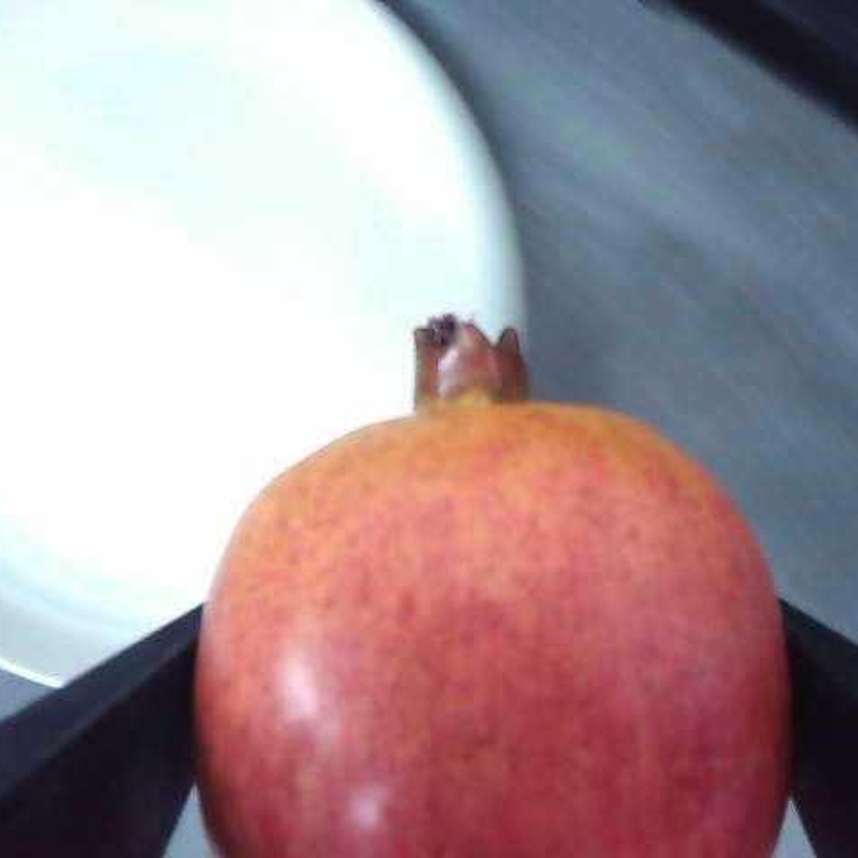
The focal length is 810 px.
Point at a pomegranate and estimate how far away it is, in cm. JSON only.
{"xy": [492, 639], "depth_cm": 8.2}
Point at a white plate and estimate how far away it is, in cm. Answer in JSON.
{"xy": [190, 213], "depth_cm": 23.0}
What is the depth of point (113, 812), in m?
0.090
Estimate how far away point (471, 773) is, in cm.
7.8
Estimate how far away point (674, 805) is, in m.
0.081
